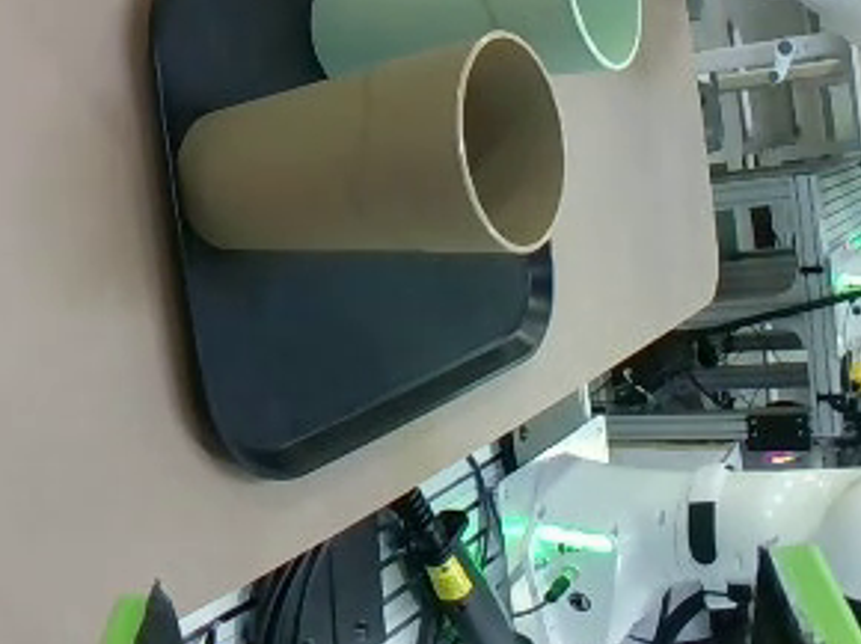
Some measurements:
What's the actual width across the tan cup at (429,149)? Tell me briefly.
About 72 millimeters.
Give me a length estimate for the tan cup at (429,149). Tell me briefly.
It's 167 millimeters long.
